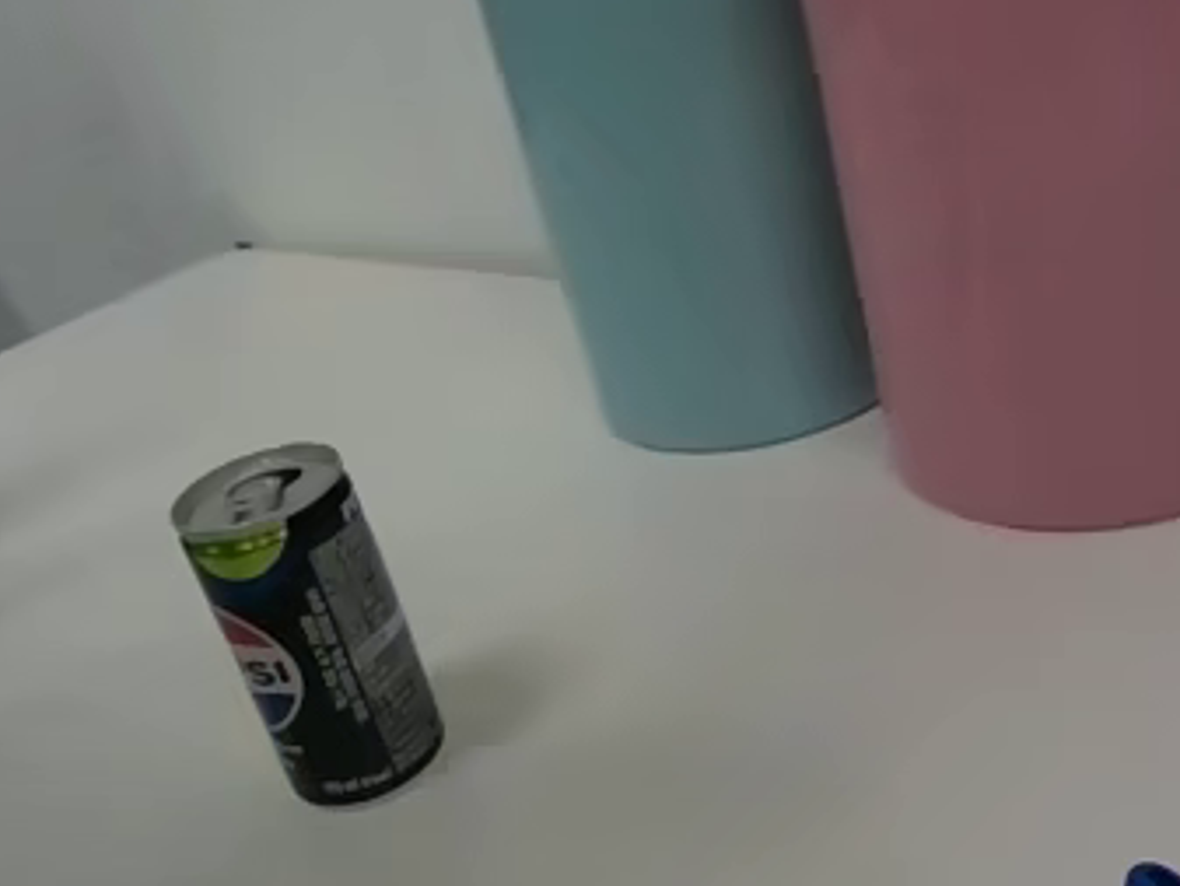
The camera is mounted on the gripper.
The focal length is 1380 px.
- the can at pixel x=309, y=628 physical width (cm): 5.1
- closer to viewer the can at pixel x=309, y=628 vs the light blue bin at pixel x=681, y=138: can
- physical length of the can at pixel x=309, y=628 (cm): 11.3
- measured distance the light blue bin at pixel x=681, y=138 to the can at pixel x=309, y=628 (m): 0.237
